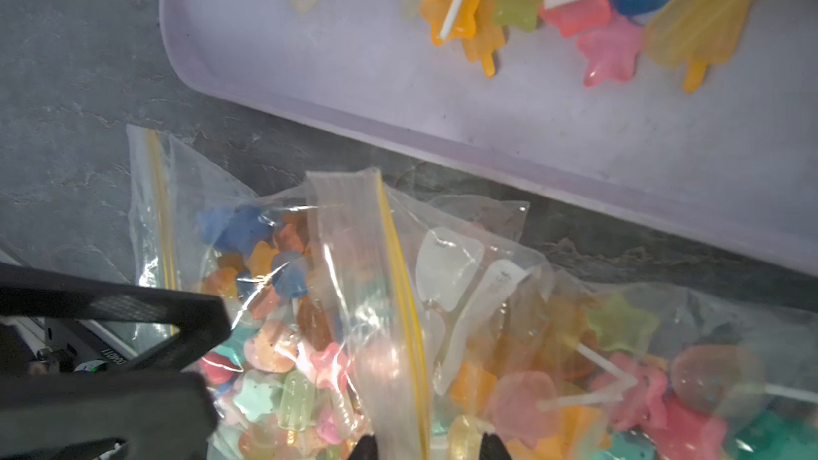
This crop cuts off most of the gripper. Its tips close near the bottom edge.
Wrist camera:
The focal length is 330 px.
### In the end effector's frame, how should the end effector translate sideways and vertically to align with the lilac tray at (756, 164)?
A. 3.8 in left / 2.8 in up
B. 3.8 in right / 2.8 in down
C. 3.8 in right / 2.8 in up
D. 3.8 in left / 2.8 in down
C. 3.8 in right / 2.8 in up

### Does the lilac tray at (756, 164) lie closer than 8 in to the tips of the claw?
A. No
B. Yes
B. Yes

